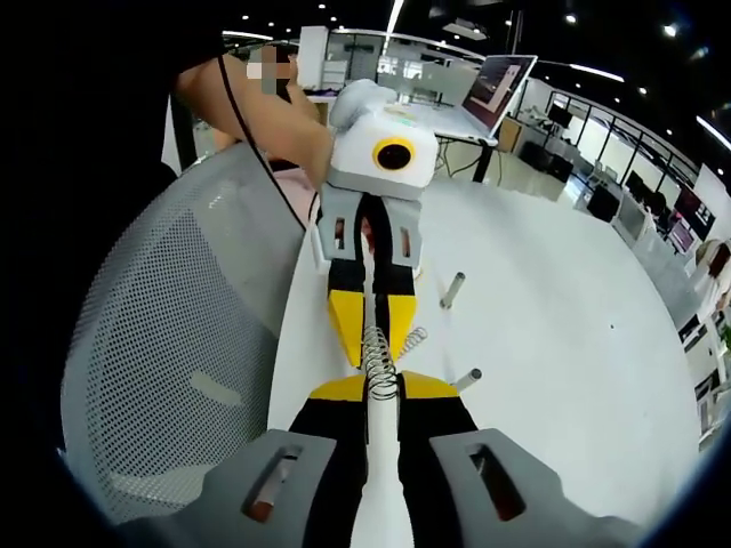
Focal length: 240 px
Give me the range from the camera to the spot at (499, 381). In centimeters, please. about 23.6 cm
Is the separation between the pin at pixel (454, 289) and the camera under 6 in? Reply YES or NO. NO
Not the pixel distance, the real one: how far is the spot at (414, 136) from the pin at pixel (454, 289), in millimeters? about 193 mm
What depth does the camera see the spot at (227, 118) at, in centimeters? about 21.1 cm
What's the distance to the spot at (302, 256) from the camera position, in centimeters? about 33.9 cm
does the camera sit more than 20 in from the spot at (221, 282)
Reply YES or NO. NO
